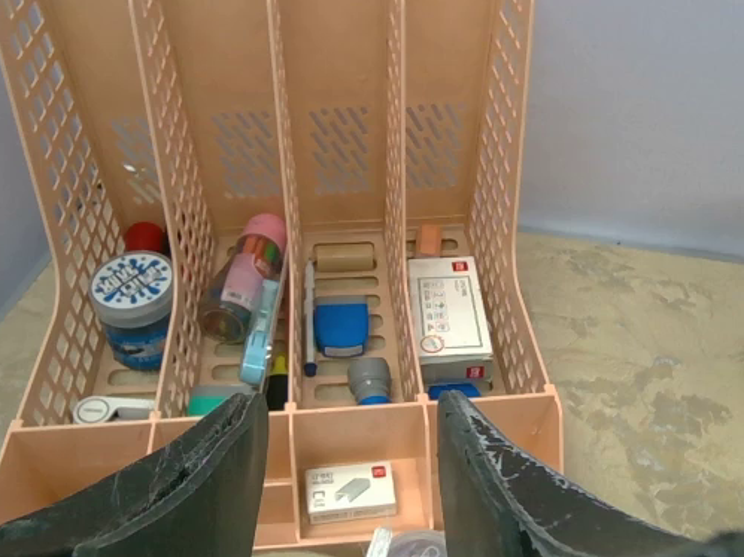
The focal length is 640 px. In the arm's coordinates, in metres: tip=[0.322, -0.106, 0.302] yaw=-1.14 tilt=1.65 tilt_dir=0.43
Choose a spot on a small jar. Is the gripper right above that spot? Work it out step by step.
Small jar: pixel (130, 285)
Spot straight below the gripper: below the picture
Offset right in the picture ≈ -0.169 m
Offset up in the picture ≈ 0.256 m
Picture right, in the arm's axes = (cos(yaw), sin(yaw)) = (cos(-1.14), sin(-1.14)) = (0.418, -0.909)
Picture up, in the arm's axes = (-sin(yaw), cos(yaw)) = (0.909, 0.418)
Move = offset right × picture right + offset up × picture up = -0.169 × (0.418, -0.909) + 0.256 × (0.909, 0.418) = (0.162, 0.261) m
Goal = tip + move = (0.322, -0.106) + (0.162, 0.261) = (0.484, 0.155) m
Length of the move = √(0.162² + 0.261²) = 0.307 m
Lined up (within 0.02 m)? 0.307 ≥ 0.02, so no
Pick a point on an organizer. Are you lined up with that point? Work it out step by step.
Organizer: pixel (279, 75)
Spot straight below the gripper: below the picture
Offset right in the picture ≈ -0.058 m
Offset up in the picture ≈ 0.324 m
Picture right, in the arm's axes = (cos(yaw), sin(yaw)) = (cos(-1.14), sin(-1.14)) = (0.418, -0.909)
Picture up, in the arm's axes = (-sin(yaw), cos(yaw)) = (0.909, 0.418)
Move = offset right × picture right + offset up × picture up = -0.058 × (0.418, -0.909) + 0.324 × (0.909, 0.418) = (0.270, 0.188) m
Goal = tip + move = (0.322, -0.106) + (0.270, 0.188) = (0.592, 0.082) m
Length of the move = √(0.270² + 0.188²) = 0.329 m
Lined up (within 0.02 m)? 0.329 ≥ 0.02, so no
